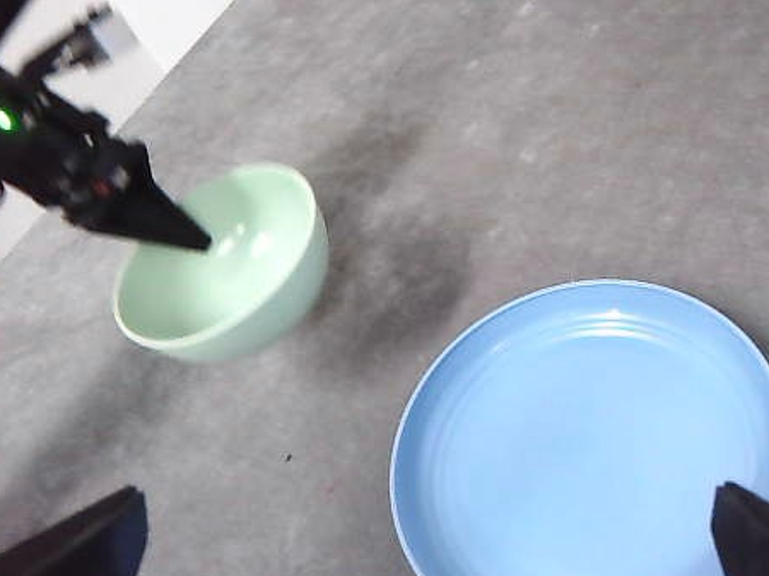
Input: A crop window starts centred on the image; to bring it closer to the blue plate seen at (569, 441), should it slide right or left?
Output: right
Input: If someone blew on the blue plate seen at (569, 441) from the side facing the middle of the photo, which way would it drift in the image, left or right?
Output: right
